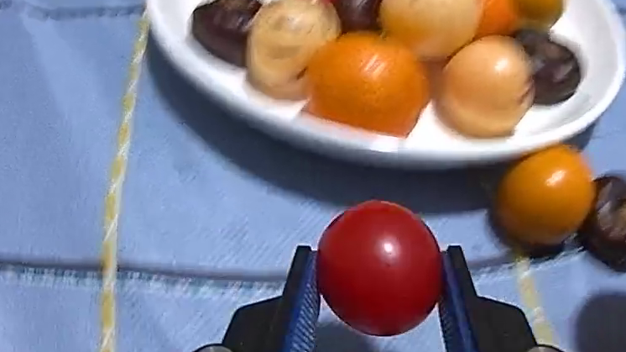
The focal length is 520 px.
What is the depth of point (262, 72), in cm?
21.2
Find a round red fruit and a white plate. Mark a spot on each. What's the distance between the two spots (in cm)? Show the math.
Round red fruit: at (380, 267), depth: about 10.8 cm
White plate: at (207, 77), depth: about 18.9 cm
Gap in the image plane: about 8.3 cm
Depth gap = 18.9 - 10.8 = 8.1 cm
Straight-line distance = sqrt(gap in the image plane^2 + depth gap^2) = sqrt(8.3^2 + 8.1^2) = 11.6 cm
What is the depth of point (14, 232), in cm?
16.8
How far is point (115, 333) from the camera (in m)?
0.153
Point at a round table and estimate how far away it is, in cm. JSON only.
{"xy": [7, 104], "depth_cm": 20.8}
